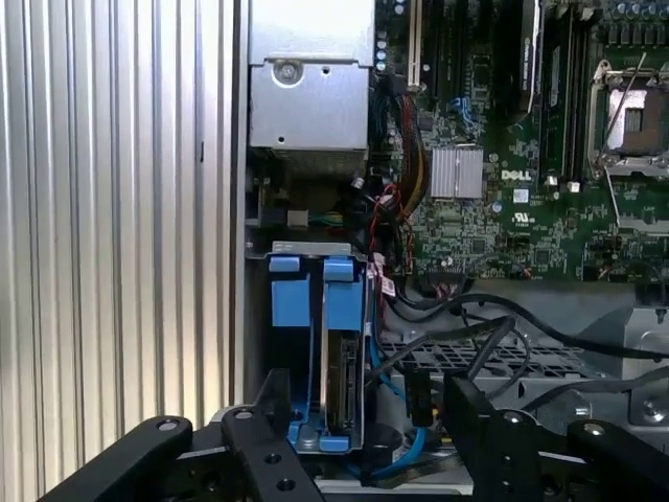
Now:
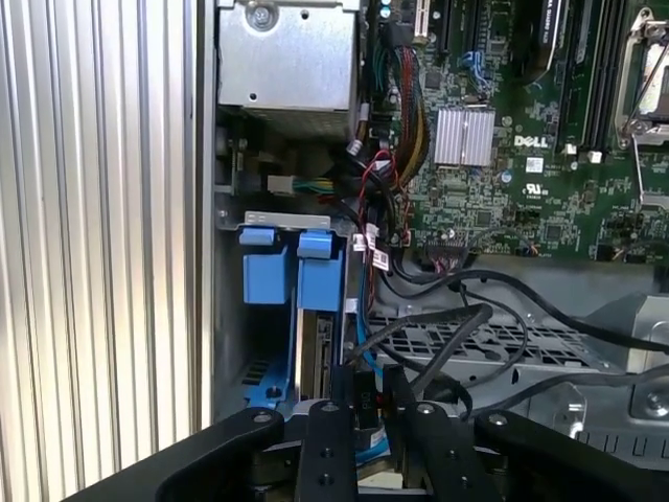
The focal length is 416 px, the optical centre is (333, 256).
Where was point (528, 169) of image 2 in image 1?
[515, 200]
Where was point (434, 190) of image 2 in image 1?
[431, 221]
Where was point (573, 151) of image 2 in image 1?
[554, 182]
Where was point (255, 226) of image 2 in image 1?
[282, 254]
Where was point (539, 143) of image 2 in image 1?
[524, 176]
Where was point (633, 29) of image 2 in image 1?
[596, 78]
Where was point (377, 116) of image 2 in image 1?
[376, 156]
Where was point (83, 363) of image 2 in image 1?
[90, 403]
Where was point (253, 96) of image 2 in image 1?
[281, 139]
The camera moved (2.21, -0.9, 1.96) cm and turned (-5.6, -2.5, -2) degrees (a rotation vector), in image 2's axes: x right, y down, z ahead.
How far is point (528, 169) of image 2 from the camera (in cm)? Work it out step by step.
In image 1: (515, 200)
Lens distortion: small
Without the rotation = (515, 200) rotated by (5.6, 2.5, 2) degrees = (543, 163)
Shift in x = 543 - 528 = 15 px
Pixels from centre = 543 - 333 = 210 px
Depth = (focal length * move right - pixels from centre * move ahead) / shift = (416 * 2.21 - 210 * 1.96) / 15 = (919.36 - 411.6) / 15 = 507.76 / 15 = 33.9 cm
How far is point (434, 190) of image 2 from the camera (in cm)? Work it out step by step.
In image 1: (431, 221)
Lens distortion: small
Without the rotation = (431, 221) rotated by (5.6, 2.5, 2) degrees = (454, 183)
Shift in x = 454 - 434 = 20 px
Pixels from centre = 454 - 333 = 121 px
Depth = (focal length * move right - pixels from centre * move ahead) / shift = (416 * 2.21 - 121 * 1.96) / 20 = (919.36 - 237.16) / 20 = 682.2 / 20 = 34.1 cm
